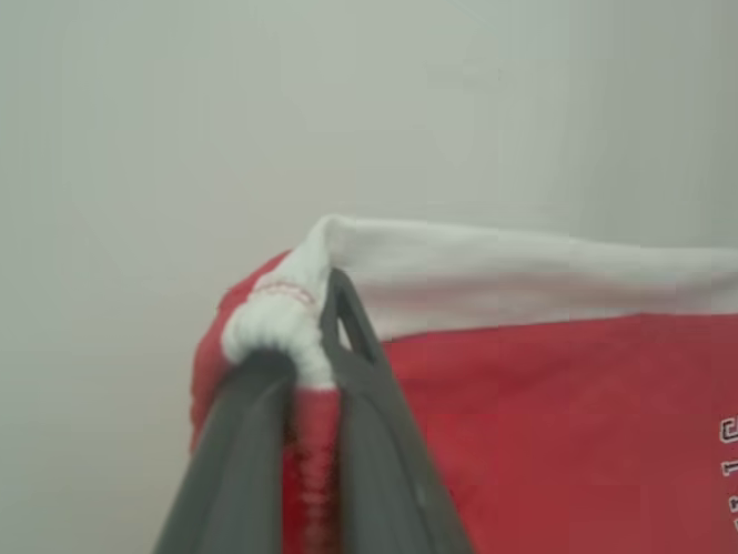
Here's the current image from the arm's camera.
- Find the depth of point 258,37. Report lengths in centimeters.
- 37 cm
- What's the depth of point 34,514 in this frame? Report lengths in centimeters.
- 27 cm
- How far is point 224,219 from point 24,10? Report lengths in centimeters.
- 17 cm
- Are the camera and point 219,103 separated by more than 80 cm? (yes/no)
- No
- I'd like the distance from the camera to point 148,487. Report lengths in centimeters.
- 31 cm
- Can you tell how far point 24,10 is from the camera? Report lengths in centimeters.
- 28 cm
